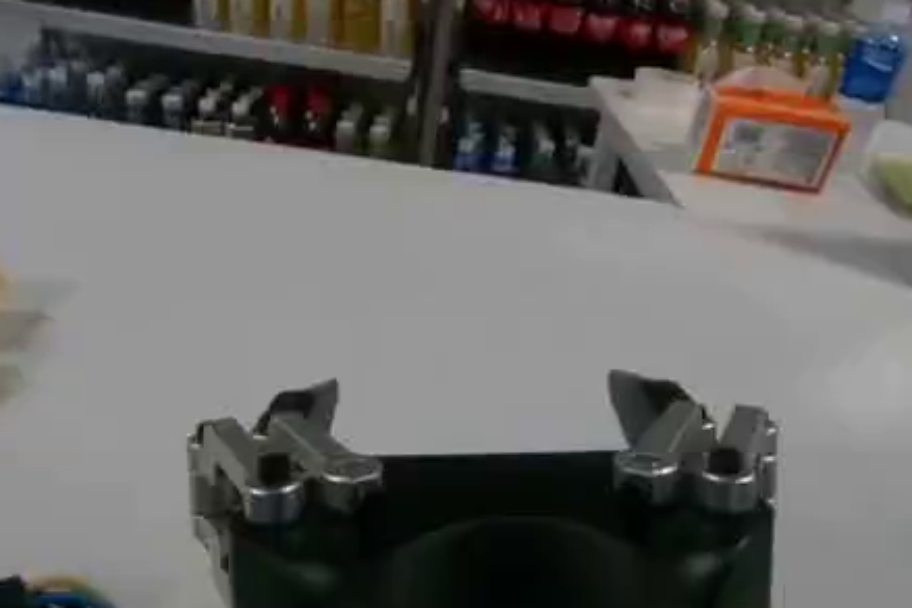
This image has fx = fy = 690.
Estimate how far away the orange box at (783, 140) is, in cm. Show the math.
Actual span ≈ 15.5 cm
Opposite edges: (698, 125), (839, 150)
Apparent span = sqrt((839 - 698)^2 + (150 - 125)^2) = 143 px
Depth = focal length * actual span / apparent span = 690 * 15.5 / 143 = 74.8 cm
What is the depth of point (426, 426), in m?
0.34
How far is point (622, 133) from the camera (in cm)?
92.8
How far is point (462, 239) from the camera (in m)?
0.54
